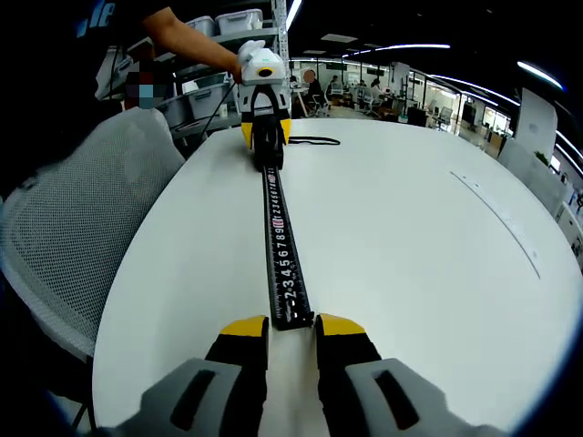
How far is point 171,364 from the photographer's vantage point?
9.2 centimetres

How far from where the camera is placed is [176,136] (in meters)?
0.95

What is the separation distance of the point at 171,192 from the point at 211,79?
1333 millimetres

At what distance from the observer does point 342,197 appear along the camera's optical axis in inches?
9.30

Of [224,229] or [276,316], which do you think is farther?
[224,229]

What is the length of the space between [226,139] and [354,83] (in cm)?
638.3

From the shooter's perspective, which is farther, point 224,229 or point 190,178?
point 190,178

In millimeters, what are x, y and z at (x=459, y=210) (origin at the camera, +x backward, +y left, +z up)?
(-209, -245, 22)

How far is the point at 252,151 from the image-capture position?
1.229 ft

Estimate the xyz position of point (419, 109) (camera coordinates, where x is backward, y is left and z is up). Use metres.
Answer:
(-3.608, -3.270, 3.050)

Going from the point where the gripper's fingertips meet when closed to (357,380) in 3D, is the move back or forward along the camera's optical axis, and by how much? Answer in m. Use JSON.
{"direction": "back", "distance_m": 0.079}

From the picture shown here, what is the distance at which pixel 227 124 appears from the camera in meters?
0.99

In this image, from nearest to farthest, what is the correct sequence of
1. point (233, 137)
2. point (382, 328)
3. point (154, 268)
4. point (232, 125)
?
1. point (382, 328)
2. point (154, 268)
3. point (233, 137)
4. point (232, 125)

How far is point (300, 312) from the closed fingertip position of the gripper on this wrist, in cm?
1.0

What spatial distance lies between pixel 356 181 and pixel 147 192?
0.36 metres

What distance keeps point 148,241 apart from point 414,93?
679.8 centimetres

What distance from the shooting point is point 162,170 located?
32.2cm

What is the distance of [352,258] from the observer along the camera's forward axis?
16.6 cm

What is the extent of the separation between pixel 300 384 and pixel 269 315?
0.06m

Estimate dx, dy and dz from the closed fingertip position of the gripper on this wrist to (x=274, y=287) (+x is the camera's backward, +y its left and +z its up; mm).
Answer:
(-9, 19, 17)

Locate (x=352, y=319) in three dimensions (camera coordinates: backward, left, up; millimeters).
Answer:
(-124, -41, -68)

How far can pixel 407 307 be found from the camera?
0.12 metres

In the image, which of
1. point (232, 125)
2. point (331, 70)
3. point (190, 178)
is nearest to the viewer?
point (190, 178)

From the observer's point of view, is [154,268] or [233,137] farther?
[233,137]

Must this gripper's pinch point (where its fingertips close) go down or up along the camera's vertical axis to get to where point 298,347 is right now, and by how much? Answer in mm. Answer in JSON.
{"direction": "down", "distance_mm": 20}

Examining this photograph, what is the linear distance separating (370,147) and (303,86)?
4.81 metres

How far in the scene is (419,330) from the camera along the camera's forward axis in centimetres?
10.7
